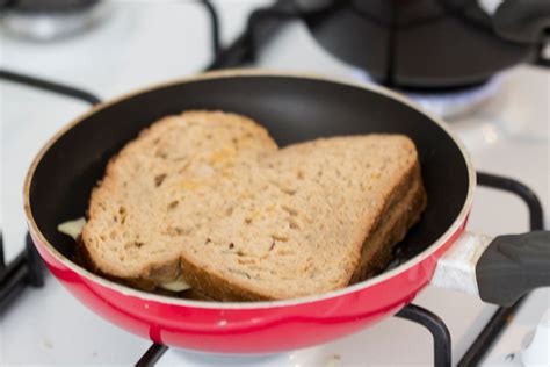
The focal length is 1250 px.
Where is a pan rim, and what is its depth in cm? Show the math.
Location: (250, 306)
Opposite edges: (27, 208), (472, 187)
Size in pixels = √((472 - 27)² + (208 - 187)²) = 445 px
True size ≈ 18.5 cm
Distance = focal length · true size / size in pixels = 1250 · 18.5 / 445 = 52.0 cm
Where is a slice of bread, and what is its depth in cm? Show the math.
Location: (251, 209)
Opposite edges: (88, 214), (425, 202)
Size in pixels = √((425 - 88)² + (214 - 202)²) = 337 px
True size ≈ 15.7 cm
Distance = focal length · true size / size in pixels = 1250 · 15.7 / 337 = 58.2 cm
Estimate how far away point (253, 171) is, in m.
0.607
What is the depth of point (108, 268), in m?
0.547
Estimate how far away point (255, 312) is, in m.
0.493
